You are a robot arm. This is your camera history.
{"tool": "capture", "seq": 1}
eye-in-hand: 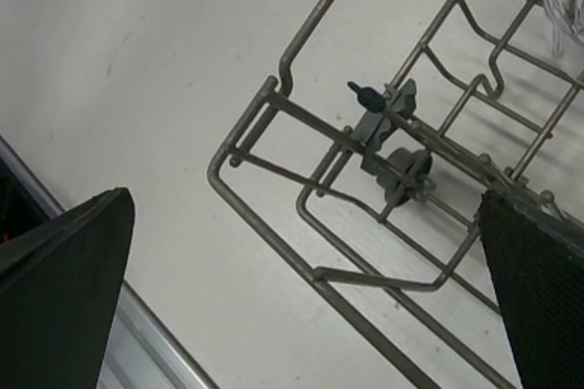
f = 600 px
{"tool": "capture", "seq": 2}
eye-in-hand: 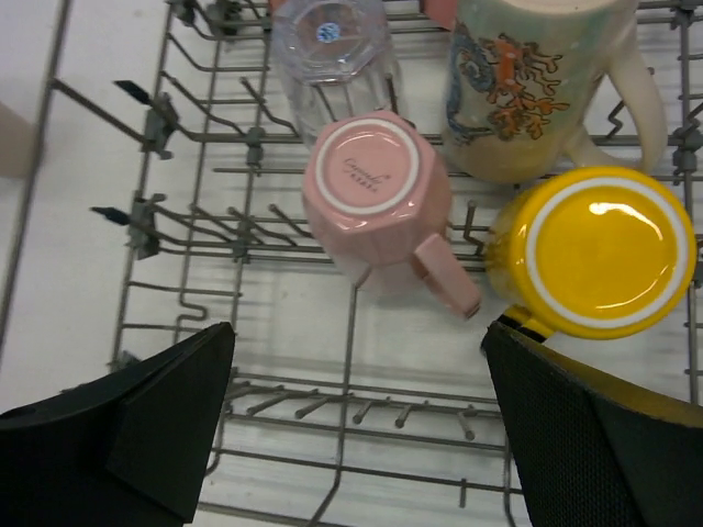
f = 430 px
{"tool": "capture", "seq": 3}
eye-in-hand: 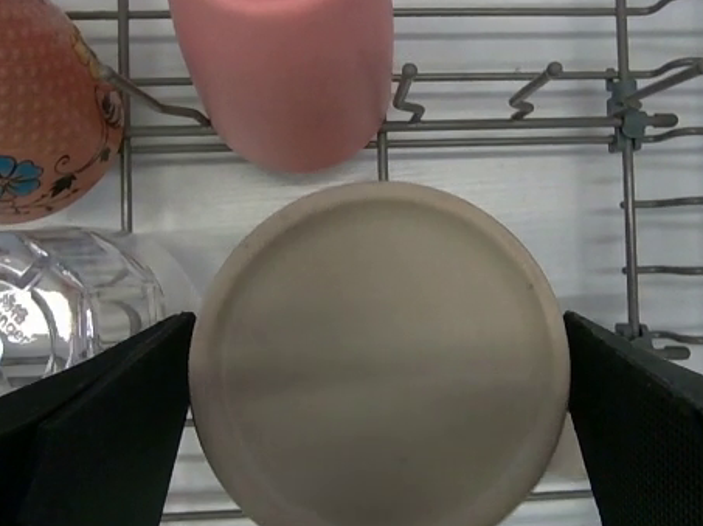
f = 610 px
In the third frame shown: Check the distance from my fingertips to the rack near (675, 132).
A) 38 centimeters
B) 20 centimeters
B) 20 centimeters
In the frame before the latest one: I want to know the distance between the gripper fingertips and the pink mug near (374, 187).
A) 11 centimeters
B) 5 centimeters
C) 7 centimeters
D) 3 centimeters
C) 7 centimeters
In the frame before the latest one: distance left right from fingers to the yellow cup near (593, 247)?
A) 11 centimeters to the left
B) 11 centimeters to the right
B) 11 centimeters to the right
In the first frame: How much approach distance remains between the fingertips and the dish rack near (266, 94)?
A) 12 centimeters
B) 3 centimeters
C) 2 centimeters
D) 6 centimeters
D) 6 centimeters
